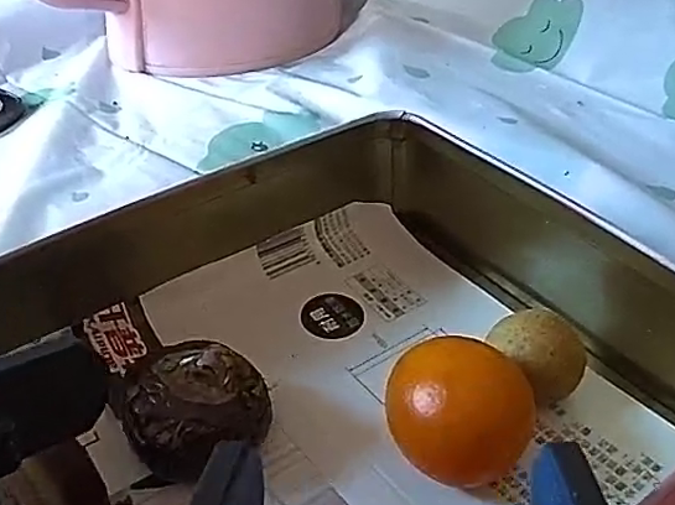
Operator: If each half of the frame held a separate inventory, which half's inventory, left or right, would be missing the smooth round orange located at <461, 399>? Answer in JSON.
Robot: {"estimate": "left"}
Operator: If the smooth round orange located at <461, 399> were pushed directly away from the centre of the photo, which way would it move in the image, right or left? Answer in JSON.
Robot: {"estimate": "right"}
